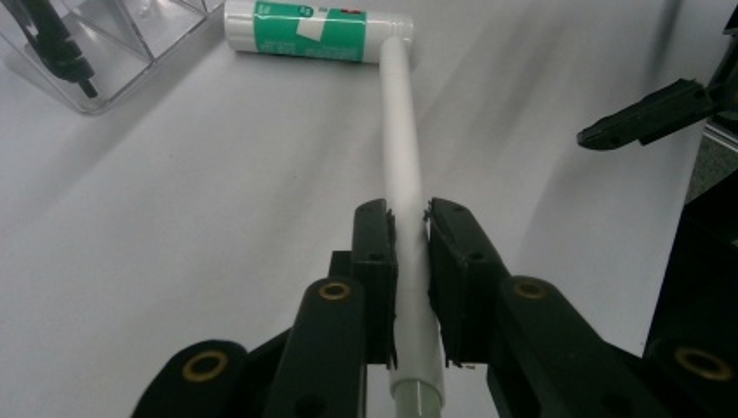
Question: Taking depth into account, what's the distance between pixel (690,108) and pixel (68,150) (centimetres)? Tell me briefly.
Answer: The direct distance between pixel (690,108) and pixel (68,150) works out to 25.6 centimetres.

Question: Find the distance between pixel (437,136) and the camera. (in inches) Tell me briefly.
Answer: The depth of pixel (437,136) is 8.0 inches.

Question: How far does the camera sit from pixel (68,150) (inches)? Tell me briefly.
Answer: In camera coordinates, pixel (68,150) has a depth of 6.9 inches.

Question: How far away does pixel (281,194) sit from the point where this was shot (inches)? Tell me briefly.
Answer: Relative to the camera, pixel (281,194) sits at a depth of 7.1 inches.

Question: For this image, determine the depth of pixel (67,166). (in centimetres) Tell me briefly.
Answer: The depth of pixel (67,166) is 17.3 centimetres.

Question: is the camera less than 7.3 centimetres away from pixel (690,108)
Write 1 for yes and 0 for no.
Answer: 0

